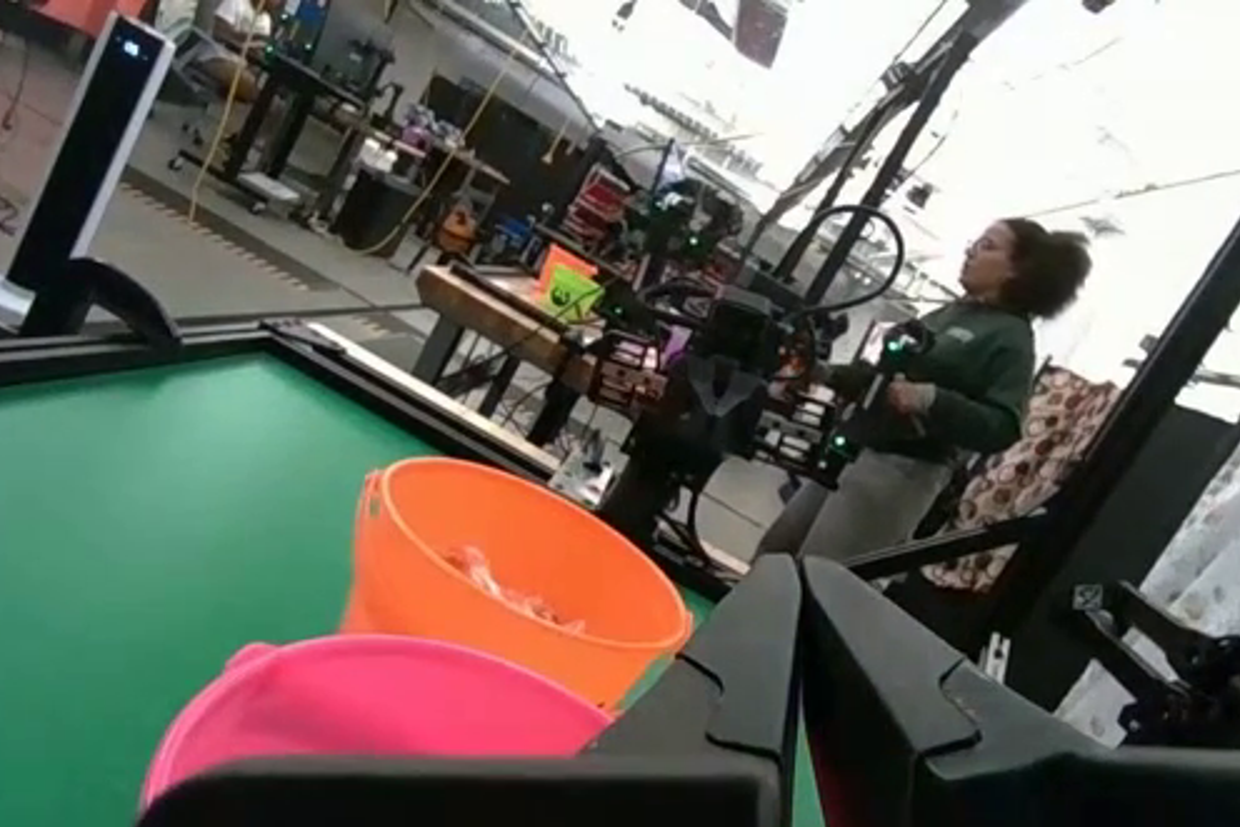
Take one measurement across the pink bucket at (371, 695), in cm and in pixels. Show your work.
Actual size ≈ 10.9 cm
Opposite edges: (172, 728), (554, 683)
Size in pixels = sqrt((554 - 172)^2 + (728 - 683)^2) = 385 px
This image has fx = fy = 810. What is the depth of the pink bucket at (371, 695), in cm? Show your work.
Distance from the camera = focal length * actual size / size in pixels = 810 * 10.9 / 385 = 22.9 cm
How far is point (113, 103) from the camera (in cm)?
249.6
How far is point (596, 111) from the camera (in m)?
4.484
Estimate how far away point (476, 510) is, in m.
0.412
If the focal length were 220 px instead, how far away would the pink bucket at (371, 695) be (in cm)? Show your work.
Distance from the camera = focal length * actual size / size in pixels = 220 * 10.9 / 385 = 6.2 cm
